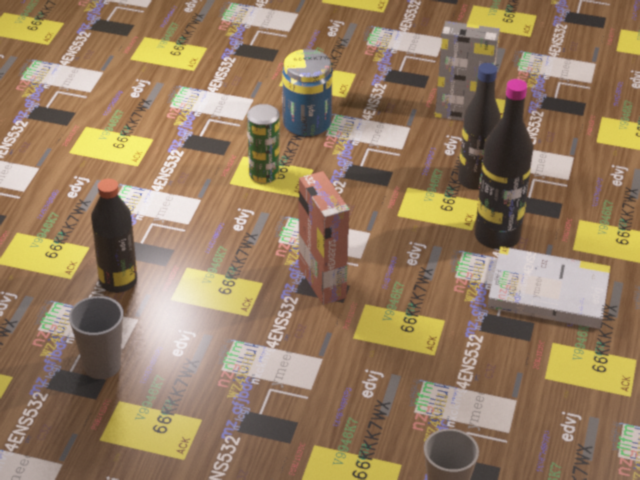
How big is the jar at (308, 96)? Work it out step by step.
Actual size: about 14.8 cm
Endpoints: (308, 50), (308, 135)
Size in the image = 135 - 50 = 85 px
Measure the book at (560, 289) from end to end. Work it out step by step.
Actual size: about 17.2 cm
Endpoints: (494, 277), (604, 297)
Size in the image = sqrt((604 - 494)^2 + (297 - 277)^2) = 112 px
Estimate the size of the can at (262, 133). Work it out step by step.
Actual size: about 13.7 cm
Endpoints: (262, 104), (264, 182)
Size in the image = sqrt((264 - 262)^2 + (182 - 104)^2) = 78 px
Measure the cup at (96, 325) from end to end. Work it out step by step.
Actual size: about 12.1 cm
Endpoints: (96, 296), (96, 378)
Size in the image = 378 - 296 = 82 px
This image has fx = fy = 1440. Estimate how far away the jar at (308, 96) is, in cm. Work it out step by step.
Distance from the camera = focal length * actual size / size in the image = 1440 * 14.8 / 85 = 250.7 cm
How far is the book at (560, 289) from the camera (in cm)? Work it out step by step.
Distance from the camera = focal length * actual size / size in the image = 1440 * 17.2 / 112 = 221.1 cm
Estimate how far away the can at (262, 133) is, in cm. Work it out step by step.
Distance from the camera = focal length * actual size / size in the image = 1440 * 13.7 / 78 = 252.9 cm
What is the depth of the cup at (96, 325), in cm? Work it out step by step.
Distance from the camera = focal length * actual size / size in the image = 1440 * 12.1 / 82 = 212.5 cm
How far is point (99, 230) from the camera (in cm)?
216.3
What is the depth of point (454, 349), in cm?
216.6
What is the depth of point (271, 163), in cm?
241.6
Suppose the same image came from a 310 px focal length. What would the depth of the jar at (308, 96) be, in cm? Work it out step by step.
Distance from the camera = focal length * actual size / size in the image = 310 * 14.8 / 85 = 54.0 cm
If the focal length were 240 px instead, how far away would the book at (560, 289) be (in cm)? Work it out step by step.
Distance from the camera = focal length * actual size / size in the image = 240 * 17.2 / 112 = 36.9 cm
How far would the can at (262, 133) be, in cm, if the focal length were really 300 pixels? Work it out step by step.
Distance from the camera = focal length * actual size / size in the image = 300 * 13.7 / 78 = 52.7 cm
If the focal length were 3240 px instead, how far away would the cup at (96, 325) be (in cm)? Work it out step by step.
Distance from the camera = focal length * actual size / size in the image = 3240 * 12.1 / 82 = 478.1 cm
